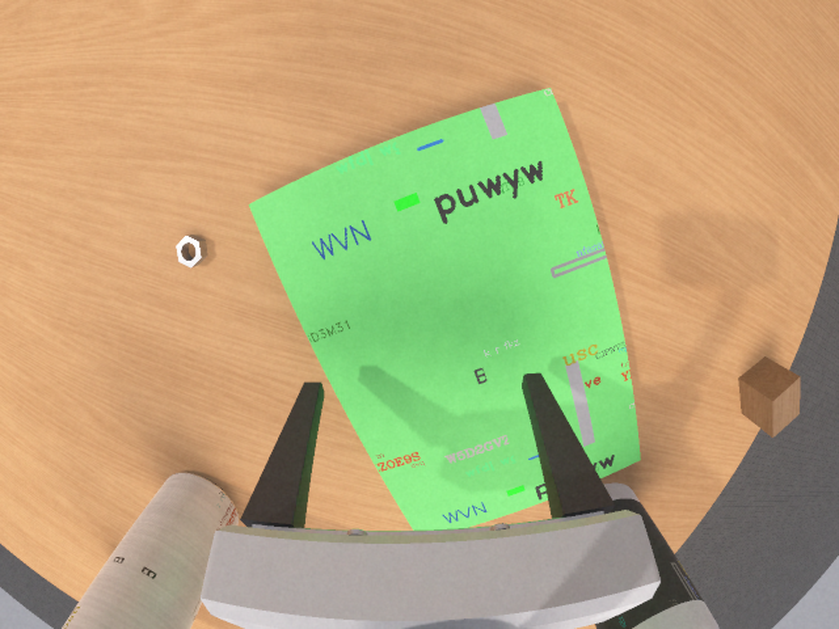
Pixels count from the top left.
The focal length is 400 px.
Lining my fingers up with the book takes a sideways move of 1.5 centimeters right.
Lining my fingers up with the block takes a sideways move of 19.7 centimeters right.
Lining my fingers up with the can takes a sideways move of 12.4 centimeters left.
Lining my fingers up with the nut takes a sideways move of 10.8 centimeters left.
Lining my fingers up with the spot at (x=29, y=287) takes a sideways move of 24.8 centimeters left.
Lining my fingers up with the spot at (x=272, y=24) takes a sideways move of 6.5 centimeters left.
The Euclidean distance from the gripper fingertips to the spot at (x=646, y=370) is 12.6 centimeters.
